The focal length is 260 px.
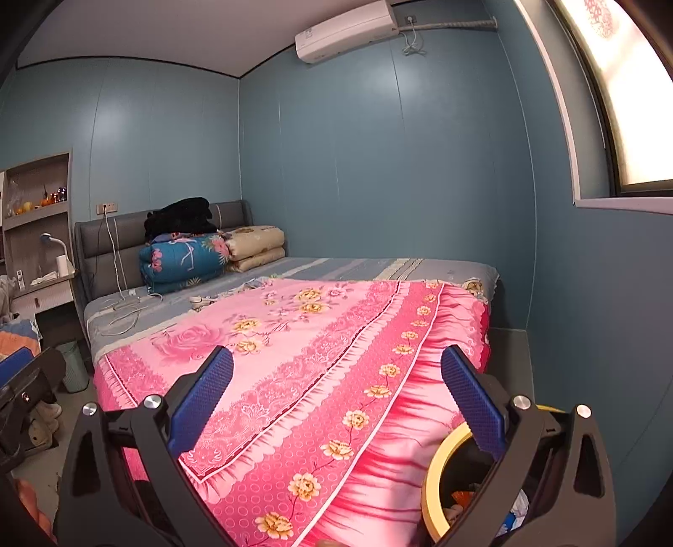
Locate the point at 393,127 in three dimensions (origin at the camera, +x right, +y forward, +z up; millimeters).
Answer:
(396, 1628, 1050)

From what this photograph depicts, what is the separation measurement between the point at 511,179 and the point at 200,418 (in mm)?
1781

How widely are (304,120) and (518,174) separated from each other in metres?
1.783

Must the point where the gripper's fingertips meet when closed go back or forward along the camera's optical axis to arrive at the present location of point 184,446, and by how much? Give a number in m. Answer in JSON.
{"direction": "back", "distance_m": 0.064}

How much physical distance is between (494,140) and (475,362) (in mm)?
1450

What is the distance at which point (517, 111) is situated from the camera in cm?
111.3

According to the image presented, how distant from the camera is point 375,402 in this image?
1.544 feet

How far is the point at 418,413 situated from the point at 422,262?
135.8 centimetres

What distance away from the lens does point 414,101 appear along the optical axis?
1.484 meters

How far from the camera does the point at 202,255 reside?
1.592 meters

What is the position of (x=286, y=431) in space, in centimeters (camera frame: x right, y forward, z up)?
(-9.6, 40.6, -29.3)

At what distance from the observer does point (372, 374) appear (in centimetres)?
56.8

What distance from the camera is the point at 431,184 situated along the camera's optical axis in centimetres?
159.5

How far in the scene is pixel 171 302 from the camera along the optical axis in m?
1.278

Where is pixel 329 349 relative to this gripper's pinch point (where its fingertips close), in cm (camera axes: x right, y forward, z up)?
(-2.6, 57.0, -17.7)

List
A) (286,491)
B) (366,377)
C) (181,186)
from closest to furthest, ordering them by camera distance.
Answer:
(286,491) → (366,377) → (181,186)

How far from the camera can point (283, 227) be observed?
2.426 meters

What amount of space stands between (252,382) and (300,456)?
0.890 feet

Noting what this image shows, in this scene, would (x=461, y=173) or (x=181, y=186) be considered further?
(x=181, y=186)

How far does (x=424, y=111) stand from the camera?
147.2 centimetres

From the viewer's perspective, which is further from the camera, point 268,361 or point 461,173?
point 461,173

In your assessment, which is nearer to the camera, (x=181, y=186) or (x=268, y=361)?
(x=268, y=361)

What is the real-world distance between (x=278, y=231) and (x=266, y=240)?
8.27 inches

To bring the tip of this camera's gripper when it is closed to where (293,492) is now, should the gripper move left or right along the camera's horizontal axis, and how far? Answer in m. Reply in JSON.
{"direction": "left", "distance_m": 0.066}

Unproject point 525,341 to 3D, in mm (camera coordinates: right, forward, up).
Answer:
(1201, 1291, -440)

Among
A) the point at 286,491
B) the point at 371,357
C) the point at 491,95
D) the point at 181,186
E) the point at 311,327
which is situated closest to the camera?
the point at 286,491

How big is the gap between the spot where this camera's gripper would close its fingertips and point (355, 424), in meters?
0.375
